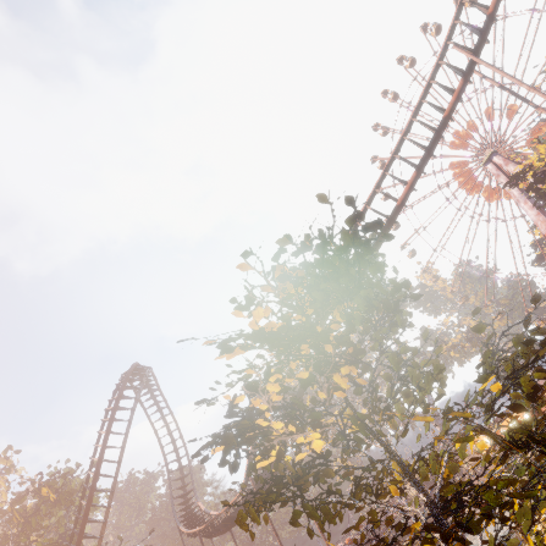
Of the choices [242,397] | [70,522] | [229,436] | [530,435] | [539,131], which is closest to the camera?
[530,435]

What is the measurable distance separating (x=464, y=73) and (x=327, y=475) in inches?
700

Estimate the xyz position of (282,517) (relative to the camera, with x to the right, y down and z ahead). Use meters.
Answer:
(2.06, 48.46, 83.15)

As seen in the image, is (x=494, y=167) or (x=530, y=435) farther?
(x=494, y=167)

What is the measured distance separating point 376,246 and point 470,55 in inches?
354

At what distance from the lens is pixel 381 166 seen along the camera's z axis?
6665 centimetres

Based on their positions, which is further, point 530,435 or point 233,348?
point 233,348

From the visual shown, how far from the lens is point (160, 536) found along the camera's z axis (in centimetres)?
7838

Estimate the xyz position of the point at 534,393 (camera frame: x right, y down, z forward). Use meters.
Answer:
(3.25, 1.47, 5.00)

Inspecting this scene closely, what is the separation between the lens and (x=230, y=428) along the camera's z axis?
17.9 ft

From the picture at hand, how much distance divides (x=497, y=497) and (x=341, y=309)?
2552 millimetres

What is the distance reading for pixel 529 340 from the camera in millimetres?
5411

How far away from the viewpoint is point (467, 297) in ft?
197

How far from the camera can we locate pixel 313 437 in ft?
17.0

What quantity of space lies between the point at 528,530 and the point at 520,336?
276cm

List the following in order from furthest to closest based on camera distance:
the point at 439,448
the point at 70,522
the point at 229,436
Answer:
the point at 439,448 → the point at 70,522 → the point at 229,436

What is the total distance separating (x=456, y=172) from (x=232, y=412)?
5883 centimetres

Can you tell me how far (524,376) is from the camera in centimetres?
401

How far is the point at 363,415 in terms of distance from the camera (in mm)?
4673

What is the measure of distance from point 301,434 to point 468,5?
6116cm

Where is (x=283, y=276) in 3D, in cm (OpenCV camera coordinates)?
(16, 3, 549)

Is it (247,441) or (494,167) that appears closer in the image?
(247,441)

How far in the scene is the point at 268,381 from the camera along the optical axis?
17.6 feet
